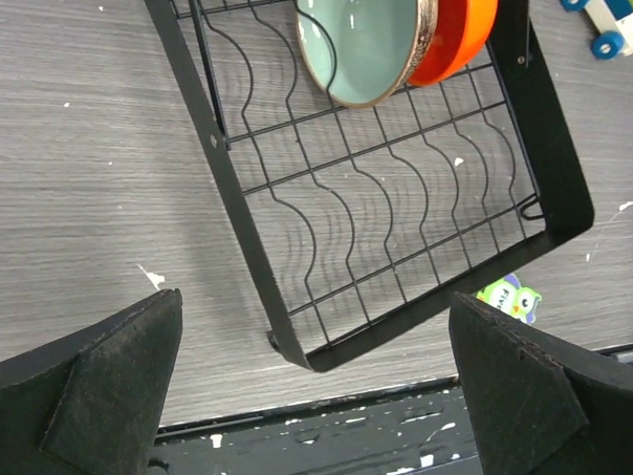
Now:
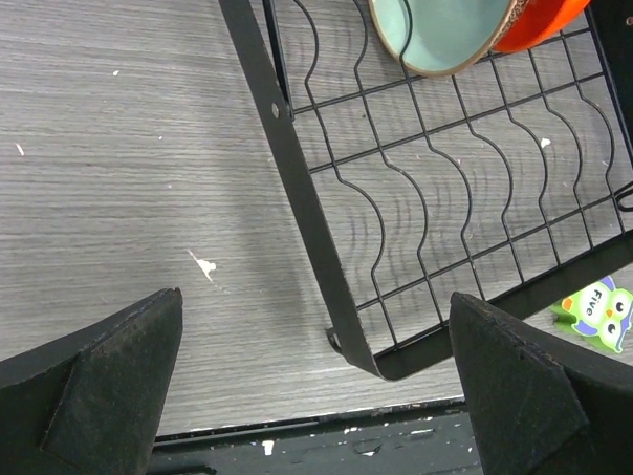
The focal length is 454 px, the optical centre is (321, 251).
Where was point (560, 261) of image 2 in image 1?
[471, 265]
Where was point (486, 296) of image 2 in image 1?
[410, 297]
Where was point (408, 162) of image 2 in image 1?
[337, 180]
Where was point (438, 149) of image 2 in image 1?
[362, 169]
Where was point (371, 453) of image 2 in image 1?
[311, 441]
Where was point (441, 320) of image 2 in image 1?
[368, 320]
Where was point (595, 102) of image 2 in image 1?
[499, 126]
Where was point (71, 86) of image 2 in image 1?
[25, 117]
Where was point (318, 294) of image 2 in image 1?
[258, 300]
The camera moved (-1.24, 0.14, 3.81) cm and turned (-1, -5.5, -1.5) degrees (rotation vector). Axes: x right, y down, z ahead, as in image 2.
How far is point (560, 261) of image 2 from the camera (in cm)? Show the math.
In image 1: (471, 265)
Lens distortion: small
Corrected for the turn = (471, 265) rotated by (1, 5.5, 1.5) degrees = (521, 262)
Disparity in x = 521 - 560 = -39 px
Pixels from centre = 521 - 321 = 200 px
Depth = (focal length * move right - pixels from centre * move ahead) / disparity = (454 * (-1.24) - 200 * 3.81) / (-39) = (-562.96 - 762) / (-39) = -1324.96 / (-39) = 34.0 cm
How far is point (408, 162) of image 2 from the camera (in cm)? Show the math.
In image 1: (337, 180)
Lens distortion: small
Corrected for the turn = (337, 180) rotated by (1, 5.5, 1.5) degrees = (383, 172)
Disparity in x = 383 - 408 = -25 px
Pixels from centre = 383 - 321 = 62 px
Depth = (focal length * move right - pixels from centre * move ahead) / disparity = (454 * (-1.24) - 62 * 3.81) / (-25) = (-562.96 - 236.22) / (-25) = -799.18 / (-25) = 32.0 cm
